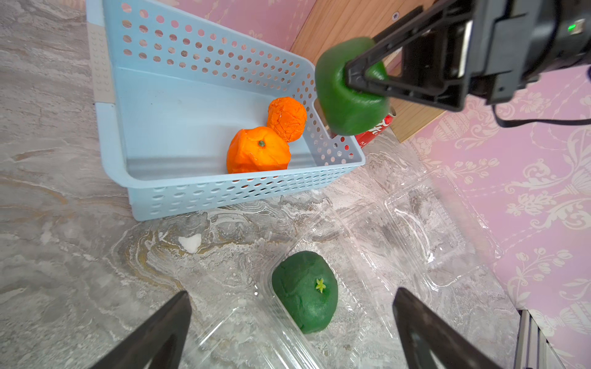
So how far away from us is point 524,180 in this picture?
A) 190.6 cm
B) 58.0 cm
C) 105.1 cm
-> B
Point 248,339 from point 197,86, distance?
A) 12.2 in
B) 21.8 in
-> A
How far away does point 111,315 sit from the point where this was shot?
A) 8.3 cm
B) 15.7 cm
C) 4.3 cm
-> B
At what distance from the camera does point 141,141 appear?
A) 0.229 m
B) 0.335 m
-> A
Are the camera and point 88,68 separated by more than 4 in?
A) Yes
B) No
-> A
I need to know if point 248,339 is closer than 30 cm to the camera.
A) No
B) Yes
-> B
